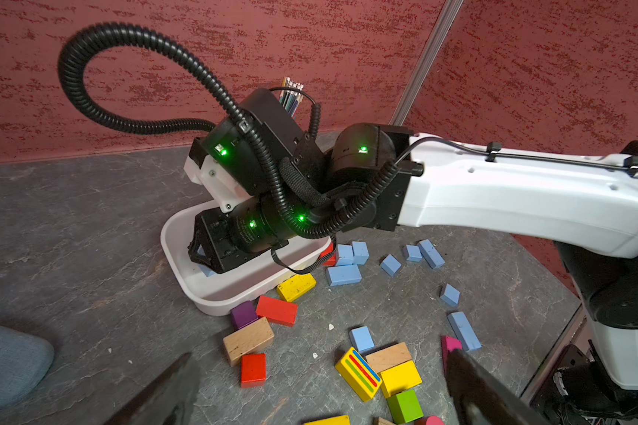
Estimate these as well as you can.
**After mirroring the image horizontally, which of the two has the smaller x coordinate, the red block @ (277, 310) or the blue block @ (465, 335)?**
the blue block

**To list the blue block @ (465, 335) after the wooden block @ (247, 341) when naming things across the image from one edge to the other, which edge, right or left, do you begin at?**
left

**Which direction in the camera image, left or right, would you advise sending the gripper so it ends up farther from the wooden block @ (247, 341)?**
right

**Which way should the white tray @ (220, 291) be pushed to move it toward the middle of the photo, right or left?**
right

